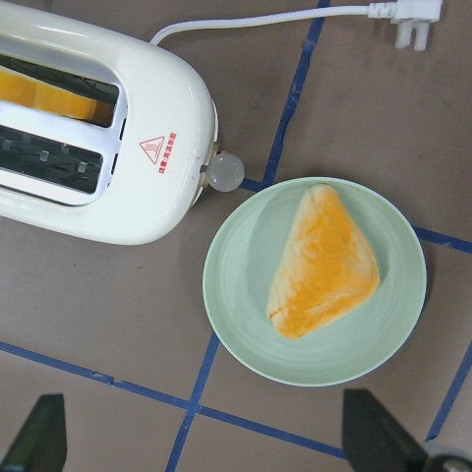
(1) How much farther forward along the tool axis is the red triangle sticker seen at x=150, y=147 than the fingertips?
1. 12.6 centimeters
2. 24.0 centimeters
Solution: 1
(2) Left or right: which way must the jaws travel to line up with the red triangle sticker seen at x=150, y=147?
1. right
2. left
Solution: 2
